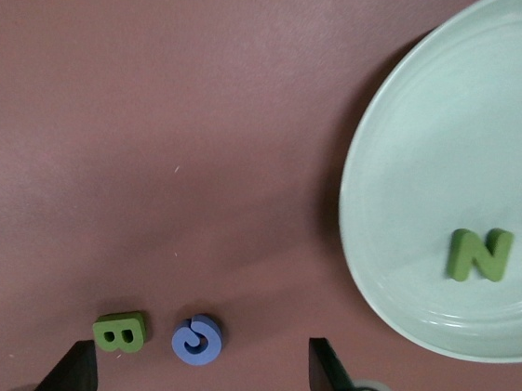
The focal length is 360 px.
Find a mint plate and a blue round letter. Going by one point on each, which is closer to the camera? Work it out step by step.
Mint plate: pixel (409, 156), depth: about 19.8 cm
Blue round letter: pixel (196, 339), depth: about 22.8 cm
Compare the depths: 19.8 < 22.8
Answer: mint plate
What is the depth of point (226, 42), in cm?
18.8
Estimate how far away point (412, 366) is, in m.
0.239
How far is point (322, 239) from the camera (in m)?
0.216
